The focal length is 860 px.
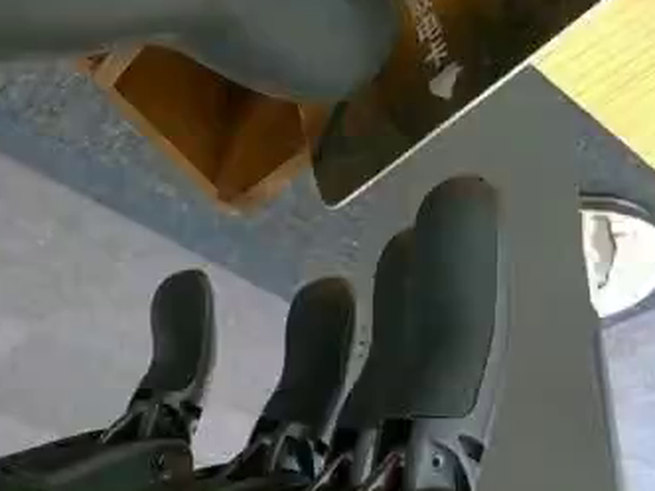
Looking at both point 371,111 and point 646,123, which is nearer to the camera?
point 371,111

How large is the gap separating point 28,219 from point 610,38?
1426mm

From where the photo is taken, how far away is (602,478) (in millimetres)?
756

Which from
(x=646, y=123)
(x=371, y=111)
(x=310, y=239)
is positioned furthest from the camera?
(x=310, y=239)

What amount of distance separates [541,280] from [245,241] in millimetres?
811

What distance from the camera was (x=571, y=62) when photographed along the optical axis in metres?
0.313

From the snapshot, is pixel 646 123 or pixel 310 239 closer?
pixel 646 123

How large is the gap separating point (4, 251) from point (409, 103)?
5.396ft

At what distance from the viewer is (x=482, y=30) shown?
11.8cm

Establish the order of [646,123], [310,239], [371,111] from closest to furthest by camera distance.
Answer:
1. [371,111]
2. [646,123]
3. [310,239]

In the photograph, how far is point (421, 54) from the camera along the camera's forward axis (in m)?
0.125

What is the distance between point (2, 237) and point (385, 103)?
1612 millimetres

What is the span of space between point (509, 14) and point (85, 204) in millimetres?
1489

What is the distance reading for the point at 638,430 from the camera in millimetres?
2101

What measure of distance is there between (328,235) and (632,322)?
25.62 inches

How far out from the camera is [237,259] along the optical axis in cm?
165.0

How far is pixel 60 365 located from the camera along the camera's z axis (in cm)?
197.6

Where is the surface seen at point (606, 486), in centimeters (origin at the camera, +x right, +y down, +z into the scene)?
(25.3, 21.8, 75.3)

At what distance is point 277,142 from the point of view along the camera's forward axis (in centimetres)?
14.8

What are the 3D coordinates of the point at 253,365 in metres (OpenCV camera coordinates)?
(-0.169, 0.278, 1.946)

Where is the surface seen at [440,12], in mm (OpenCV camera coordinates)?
(16, -32, 123)

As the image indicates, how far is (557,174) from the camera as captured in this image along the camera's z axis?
3.293 ft
